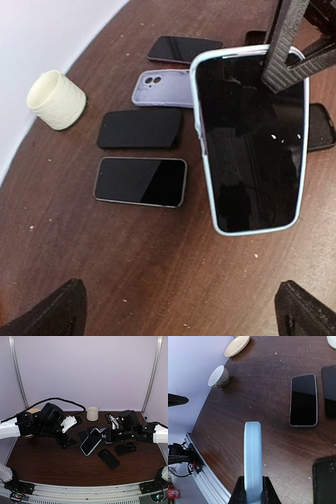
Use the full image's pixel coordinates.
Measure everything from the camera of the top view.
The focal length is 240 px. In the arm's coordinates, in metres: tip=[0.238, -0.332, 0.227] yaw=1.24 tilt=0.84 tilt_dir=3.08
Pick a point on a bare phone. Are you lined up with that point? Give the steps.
Bare phone: at (141, 183)
Spot straight below the gripper: (227, 274)
Error right in the picture ≈ -0.120 m
Error up in the picture ≈ 0.132 m
Picture right, in the arm's axes = (cos(yaw), sin(yaw)) = (cos(1.24), sin(1.24)) = (0.325, 0.946)
Picture up, in the arm's axes = (-sin(yaw), cos(yaw)) = (-0.946, 0.325)
Move = error right · picture right + error up · picture up = -0.120 · (0.325, 0.946) + 0.132 · (-0.946, 0.325) = (-0.164, -0.071) m
New position = tip + move = (0.238, -0.332) + (-0.164, -0.071) = (0.074, -0.403) m
Length of the move = √((-0.164)² + (-0.071)²) = 0.179 m
Lined up (within 0.02 m)? 0.179 ≥ 0.02, so no
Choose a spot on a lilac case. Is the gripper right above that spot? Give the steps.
Lilac case: at (162, 89)
Spot straight below the gripper: (227, 274)
Error right in the picture ≈ -0.091 m
Error up in the picture ≈ 0.303 m
Picture right, in the arm's axes = (cos(yaw), sin(yaw)) = (cos(1.24), sin(1.24)) = (0.325, 0.946)
Picture up, in the arm's axes = (-sin(yaw), cos(yaw)) = (-0.946, 0.325)
Move = error right · picture right + error up · picture up = -0.091 · (0.325, 0.946) + 0.303 · (-0.946, 0.325) = (-0.316, 0.012) m
New position = tip + move = (0.238, -0.332) + (-0.316, 0.012) = (-0.078, -0.320) m
Length of the move = √((-0.316)² + 0.012²) = 0.316 m
Lined up (within 0.02 m)? 0.316 ≥ 0.02, so no
